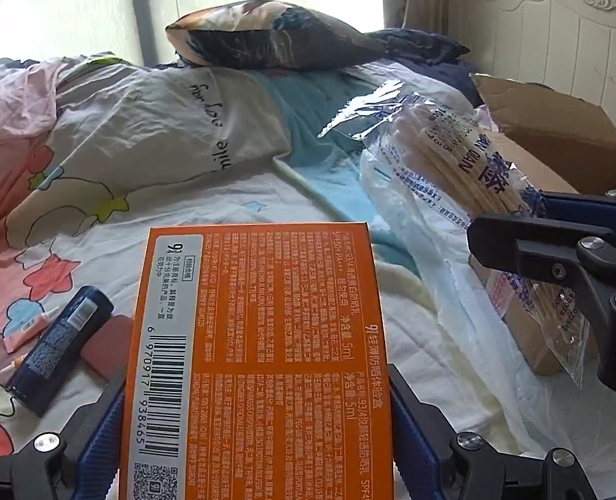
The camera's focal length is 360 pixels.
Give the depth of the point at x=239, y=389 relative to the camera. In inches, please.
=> ~3.5 inches
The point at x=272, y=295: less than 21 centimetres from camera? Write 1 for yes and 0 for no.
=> 1
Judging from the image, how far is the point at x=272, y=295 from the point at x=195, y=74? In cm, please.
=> ~59.6 centimetres
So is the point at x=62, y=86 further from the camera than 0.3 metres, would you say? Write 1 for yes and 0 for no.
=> 1
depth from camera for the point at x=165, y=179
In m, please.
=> ~0.486 metres
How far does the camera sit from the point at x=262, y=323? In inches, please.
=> ~3.9 inches
